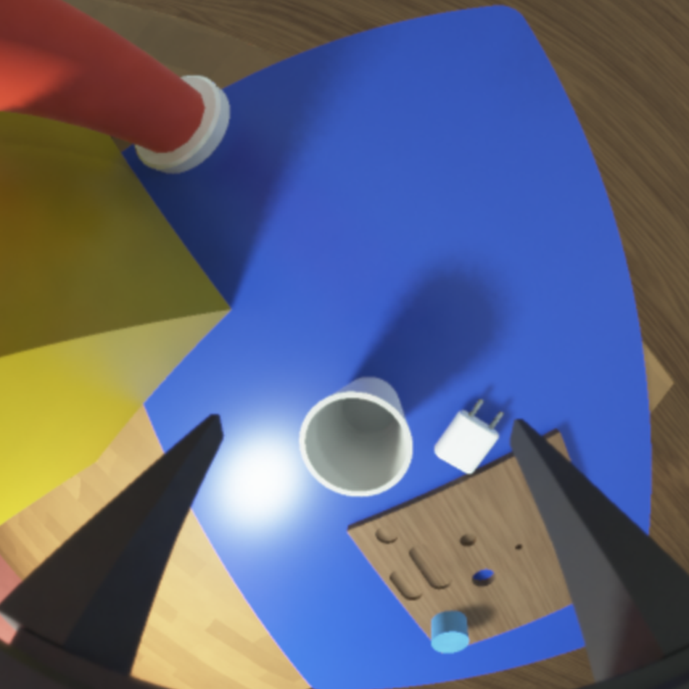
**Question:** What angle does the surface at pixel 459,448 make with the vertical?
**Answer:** 89 degrees

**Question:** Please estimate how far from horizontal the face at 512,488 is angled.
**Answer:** 0 degrees

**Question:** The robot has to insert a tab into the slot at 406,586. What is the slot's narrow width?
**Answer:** 2.0 cm

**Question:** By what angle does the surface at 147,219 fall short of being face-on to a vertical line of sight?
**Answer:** 90 degrees

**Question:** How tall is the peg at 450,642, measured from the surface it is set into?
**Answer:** 2.9 cm

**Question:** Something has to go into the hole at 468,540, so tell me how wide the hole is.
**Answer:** 1.5 cm

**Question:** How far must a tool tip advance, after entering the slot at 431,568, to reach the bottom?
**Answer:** 0.5 cm

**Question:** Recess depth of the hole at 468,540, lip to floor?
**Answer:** 0.6 cm

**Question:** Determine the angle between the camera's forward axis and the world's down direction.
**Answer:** 13 degrees

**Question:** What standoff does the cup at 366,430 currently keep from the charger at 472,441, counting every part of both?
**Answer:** 3.4 cm

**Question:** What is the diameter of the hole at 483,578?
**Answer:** 2.3 cm

